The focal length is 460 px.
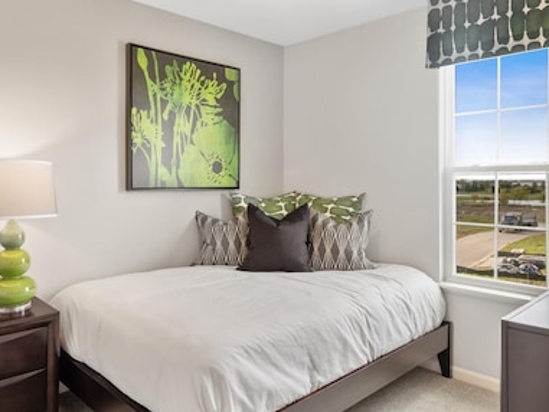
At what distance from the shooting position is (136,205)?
297cm

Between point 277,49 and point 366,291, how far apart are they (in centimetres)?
233

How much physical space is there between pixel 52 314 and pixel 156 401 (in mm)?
841

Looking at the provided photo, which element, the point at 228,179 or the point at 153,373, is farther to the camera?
the point at 228,179

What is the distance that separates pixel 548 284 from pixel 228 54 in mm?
2631

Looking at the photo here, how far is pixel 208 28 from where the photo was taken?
10.9ft

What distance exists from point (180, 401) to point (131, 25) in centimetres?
235

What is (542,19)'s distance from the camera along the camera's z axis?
250 centimetres

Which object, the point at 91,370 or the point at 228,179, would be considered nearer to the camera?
the point at 91,370

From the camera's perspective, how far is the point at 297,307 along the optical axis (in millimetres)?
2109

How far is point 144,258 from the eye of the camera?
119 inches

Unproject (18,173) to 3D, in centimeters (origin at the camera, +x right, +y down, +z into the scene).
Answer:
(-119, -15, 206)

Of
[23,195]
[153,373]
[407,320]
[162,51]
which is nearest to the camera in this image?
[153,373]

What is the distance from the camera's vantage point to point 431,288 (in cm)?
286

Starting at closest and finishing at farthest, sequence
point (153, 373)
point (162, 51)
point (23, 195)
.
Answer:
point (153, 373), point (23, 195), point (162, 51)

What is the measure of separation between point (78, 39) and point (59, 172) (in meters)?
0.80

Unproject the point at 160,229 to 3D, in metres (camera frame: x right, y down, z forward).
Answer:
(-0.79, 0.16, 3.10)

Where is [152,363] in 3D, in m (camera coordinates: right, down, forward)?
(-0.46, 0.59, 1.70)

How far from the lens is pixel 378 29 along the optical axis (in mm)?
3285

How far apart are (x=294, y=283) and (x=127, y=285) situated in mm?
909

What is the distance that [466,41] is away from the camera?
2.78 meters

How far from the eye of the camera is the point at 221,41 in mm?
3411
